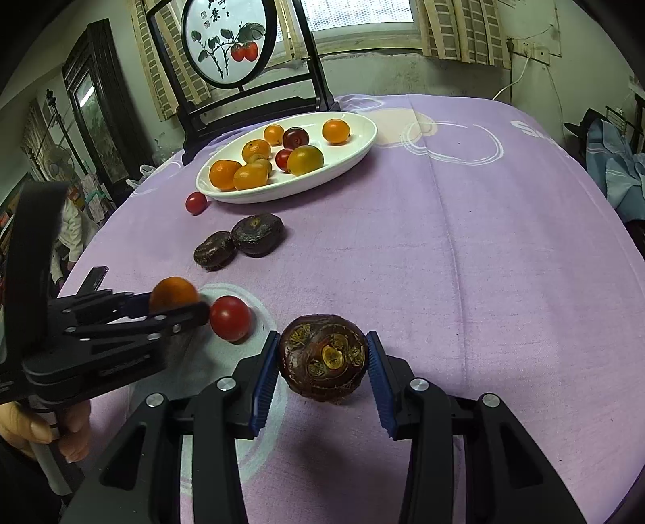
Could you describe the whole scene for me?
A table covered in a light purple cloth holds a white plate of small red, orange and yellowish fruits, with a few more fruits and some dark, wrinkled round items lying on the cloth. Two black grippers reach in from the near side, and a hand is visible at the one on the left. Behind the table are a curtained window, a dark-framed mirror and a black stand holding a round panel with a plant design.

Which is the far one, the surface at <396, 313> or the surface at <427, 90>? Answer in a sentence.
Seen from the camera, of the surface at <396, 313> and the surface at <427, 90> the further one is the surface at <427, 90>.

Which object has the greater depth, the purple tablecloth at pixel <444, 262> or the surface at <185, 251>? Answer in a sentence.
Of the purple tablecloth at pixel <444, 262> and the surface at <185, 251>, the camera is farther from the surface at <185, 251>.

depth of the dark brown fruit at pixel <323, 359>
Answer in a sentence.
The distance from the camera to the dark brown fruit at pixel <323, 359> is 10.1 cm.

depth from camera for the surface at <389, 246>
Answer in a sentence.
Relative to the camera, the surface at <389, 246> sits at a depth of 18.9 cm.

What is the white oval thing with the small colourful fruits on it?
It is a plate.

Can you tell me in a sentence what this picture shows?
A gripper's jaws are closed around a dark, round, wrinkled item above a table with small round fruits on and around a white plate.

